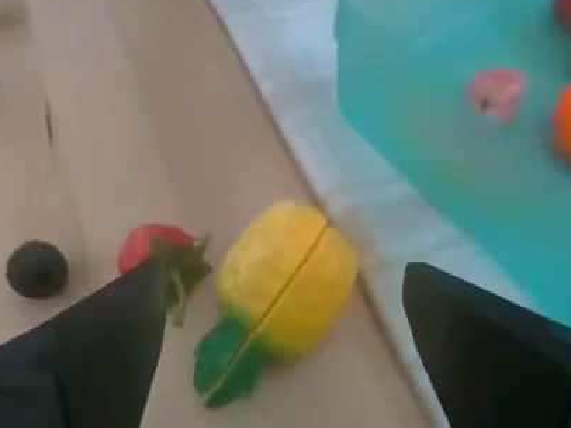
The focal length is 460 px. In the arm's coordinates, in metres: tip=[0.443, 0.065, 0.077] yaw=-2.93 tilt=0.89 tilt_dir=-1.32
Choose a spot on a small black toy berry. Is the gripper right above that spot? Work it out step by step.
Small black toy berry: at (35, 265)
Going straight down, the gripper lands at: (287, 345)
Gap right in the image: about -0.101 m
Gap up in the image: about 0.033 m
Image right, in the arm's axes = (cos(yaw), sin(yaw)) = (cos(-2.93), sin(-2.93)) = (-0.978, -0.210)
Image up, in the arm's axes = (-sin(yaw), cos(yaw)) = (0.210, -0.978)
Move = gap right * image right + gap up * image up = -0.101 * (-0.978, -0.210) + 0.033 * (0.210, -0.978) = (0.106, -0.011) m
Goal = tip + move = (0.443, 0.065) + (0.106, -0.011) = (0.549, 0.054) m
Distance to move = sqrt(0.106^2 + (-0.011)^2) = 0.107 m
Lined up (within 0.02 m)? 0.107 >= 0.02, so no
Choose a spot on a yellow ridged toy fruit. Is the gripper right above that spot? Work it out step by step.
Yellow ridged toy fruit: at (289, 265)
Going straight down, the gripper lands at: (287, 345)
Gap right in the image: about 0.001 m
Gap up in the image: about 0.023 m
Image right, in the arm's axes = (cos(yaw), sin(yaw)) = (cos(-2.93), sin(-2.93)) = (-0.978, -0.210)
Image up, in the arm's axes = (-sin(yaw), cos(yaw)) = (0.210, -0.978)
Move = gap right * image right + gap up * image up = 0.001 * (-0.978, -0.210) + 0.023 * (0.210, -0.978) = (0.004, -0.023) m
Goal = tip + move = (0.443, 0.065) + (0.004, -0.023) = (0.447, 0.042) m
Distance to move = sqrt(0.004^2 + (-0.023)^2) = 0.023 m
Lined up (within 0.02 m)? 0.023 >= 0.02, so no
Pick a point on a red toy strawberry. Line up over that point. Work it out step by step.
Red toy strawberry: at (161, 241)
Going straight down, the gripper lands at: (287, 345)
Gap right in the image: about -0.050 m
Gap up in the image: about 0.040 m
Image right, in the arm's axes = (cos(yaw), sin(yaw)) = (cos(-2.93), sin(-2.93)) = (-0.978, -0.210)
Image up, in the arm's axes = (-sin(yaw), cos(yaw)) = (0.210, -0.978)
Move = gap right * image right + gap up * image up = -0.050 * (-0.978, -0.210) + 0.040 * (0.210, -0.978) = (0.057, -0.029) m
Goal = tip + move = (0.443, 0.065) + (0.057, -0.029) = (0.500, 0.036) m
Distance to move = sqrt(0.057^2 + (-0.029)^2) = 0.064 m
Lined up before moving (within 0.02 m)? 0.064 >= 0.02, so no
